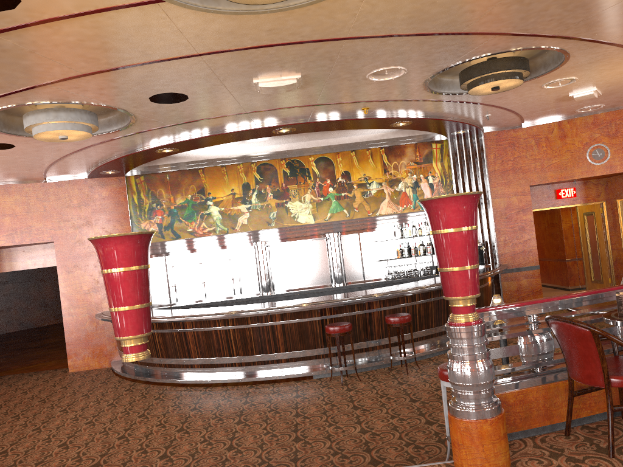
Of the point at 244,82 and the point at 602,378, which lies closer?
the point at 602,378

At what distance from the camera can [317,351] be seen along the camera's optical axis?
24.7 feet

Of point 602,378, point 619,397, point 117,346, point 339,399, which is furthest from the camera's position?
point 117,346

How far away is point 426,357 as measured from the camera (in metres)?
7.79

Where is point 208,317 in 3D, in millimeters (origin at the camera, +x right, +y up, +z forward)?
(-1406, -1044, 7398)

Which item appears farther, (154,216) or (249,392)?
(154,216)

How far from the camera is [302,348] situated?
7.51 metres

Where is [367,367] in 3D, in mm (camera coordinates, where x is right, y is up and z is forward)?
(770, -1753, 7465)

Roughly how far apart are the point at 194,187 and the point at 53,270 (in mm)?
13279

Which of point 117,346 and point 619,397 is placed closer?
point 619,397

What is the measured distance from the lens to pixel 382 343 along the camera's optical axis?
7.69 meters

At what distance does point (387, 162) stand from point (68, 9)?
751 centimetres

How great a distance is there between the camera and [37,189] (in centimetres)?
996

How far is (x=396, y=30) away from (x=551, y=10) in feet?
4.44

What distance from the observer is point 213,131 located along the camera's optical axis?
7701mm

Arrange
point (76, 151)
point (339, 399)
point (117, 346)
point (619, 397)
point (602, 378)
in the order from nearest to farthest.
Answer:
point (602, 378), point (619, 397), point (339, 399), point (76, 151), point (117, 346)

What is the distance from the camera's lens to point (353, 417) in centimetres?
559

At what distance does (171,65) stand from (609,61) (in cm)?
519

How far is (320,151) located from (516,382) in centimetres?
741

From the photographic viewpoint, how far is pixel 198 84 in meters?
5.54

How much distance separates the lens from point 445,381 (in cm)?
414

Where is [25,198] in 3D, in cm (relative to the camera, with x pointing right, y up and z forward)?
(-523, 78, 986)

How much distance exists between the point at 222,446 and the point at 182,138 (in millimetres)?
4479
